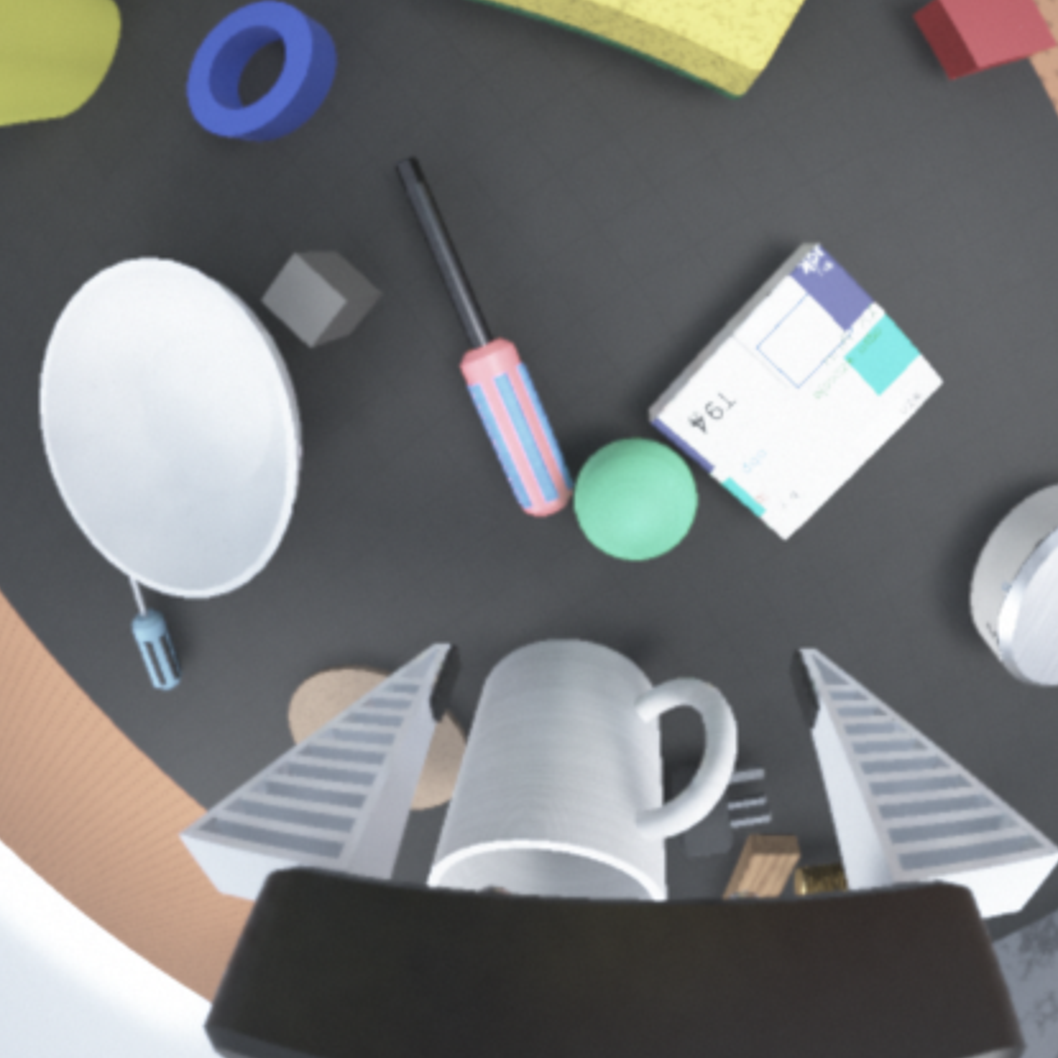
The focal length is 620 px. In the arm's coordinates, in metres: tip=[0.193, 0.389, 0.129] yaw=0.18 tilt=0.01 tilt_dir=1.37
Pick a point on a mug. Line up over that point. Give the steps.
Mug: at (576, 778)
Where the gripper would land: (626, 557)
Offset right in the image ≈ -0.015 m
Offset up in the image ≈ -0.056 m
Image right, in the arm's axes = (cos(yaw), sin(yaw)) = (cos(0.18), sin(0.18)) = (0.984, 0.179)
Image up, in the arm's axes = (-sin(yaw), cos(yaw)) = (-0.179, 0.984)
Move = offset right · image right + offset up · image up = -0.015 · (0.984, 0.179) + (-0.056) · (-0.179, 0.984) = (-0.005, -0.058) m
Target = tip + move = (0.193, 0.389) + (-0.005, -0.058) = (0.188, 0.331) m
Length of the move = √((-0.005)² + (-0.058)²) = 0.058 m
Lined up before the move (within 0.02 m)? 0.058 ≥ 0.02, so no
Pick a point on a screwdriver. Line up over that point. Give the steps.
Screwdriver: at (494, 369)
Where the gripper would land: (626, 557)
Offset right in the image ≈ -0.042 m
Offset up in the image ≈ 0.059 m
Image right, in the arm's axes = (cos(yaw), sin(yaw)) = (cos(0.18), sin(0.18)) = (0.984, 0.179)
Image up, in the arm's axes = (-sin(yaw), cos(yaw)) = (-0.179, 0.984)
Move = offset right · image right + offset up · image up = -0.042 · (0.984, 0.179) + 0.059 · (-0.179, 0.984) = (-0.052, 0.051) m
Target = tip + move = (0.193, 0.389) + (-0.052, 0.051) = (0.141, 0.440) m
Length of the move = √((-0.052)² + 0.051²) = 0.073 m
Lined up before the move (within 0.02 m)? 0.073 ≥ 0.02, so no
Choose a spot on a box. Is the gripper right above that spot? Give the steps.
Box: at (796, 389)
Where the gripper would land: (626, 557)
Offset right in the image ≈ 0.052 m
Offset up in the image ≈ 0.053 m
Image right, in the arm's axes = (cos(yaw), sin(yaw)) = (cos(0.18), sin(0.18)) = (0.984, 0.179)
Image up, in the arm's axes = (-sin(yaw), cos(yaw)) = (-0.179, 0.984)
Move = offset right · image right + offset up · image up = 0.052 · (0.984, 0.179) + 0.053 · (-0.179, 0.984) = (0.042, 0.061) m
Target = tip + move = (0.193, 0.389) + (0.042, 0.061) = (0.235, 0.450) m
Length of the move = √(0.042² + 0.061²) = 0.074 m
Lined up (within 0.02 m)? 0.074 ≥ 0.02, so no
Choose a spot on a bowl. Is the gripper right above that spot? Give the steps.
Bowl: at (172, 428)
Where the gripper would land: (626, 557)
Offset right in the image ≈ -0.187 m
Offset up in the image ≈ 0.046 m
Image right, in the arm's axes = (cos(yaw), sin(yaw)) = (cos(0.18), sin(0.18)) = (0.984, 0.179)
Image up, in the arm's axes = (-sin(yaw), cos(yaw)) = (-0.179, 0.984)
Move = offset right · image right + offset up · image up = -0.187 · (0.984, 0.179) + 0.046 · (-0.179, 0.984) = (-0.192, 0.012) m
Target = tip + move = (0.193, 0.389) + (-0.192, 0.012) = (0.001, 0.401) m
Length of the move = √((-0.192)² + 0.012²) = 0.192 m
Lined up (within 0.02 m)? 0.192 ≥ 0.02, so no
